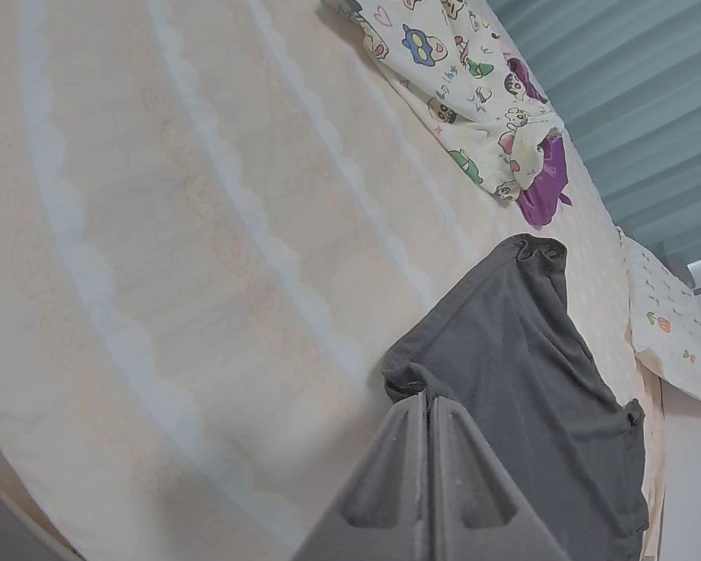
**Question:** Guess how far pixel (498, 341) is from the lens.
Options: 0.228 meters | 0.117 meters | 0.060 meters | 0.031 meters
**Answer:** 0.228 meters

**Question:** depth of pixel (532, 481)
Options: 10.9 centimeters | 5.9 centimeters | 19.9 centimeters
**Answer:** 19.9 centimeters

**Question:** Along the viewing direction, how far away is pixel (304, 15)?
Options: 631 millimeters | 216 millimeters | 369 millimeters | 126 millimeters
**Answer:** 216 millimeters

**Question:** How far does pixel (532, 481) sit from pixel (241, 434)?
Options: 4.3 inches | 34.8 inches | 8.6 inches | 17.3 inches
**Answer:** 8.6 inches

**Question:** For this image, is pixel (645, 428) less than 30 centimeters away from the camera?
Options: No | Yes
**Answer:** No

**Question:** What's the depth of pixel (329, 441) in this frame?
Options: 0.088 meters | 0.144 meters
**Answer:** 0.144 meters

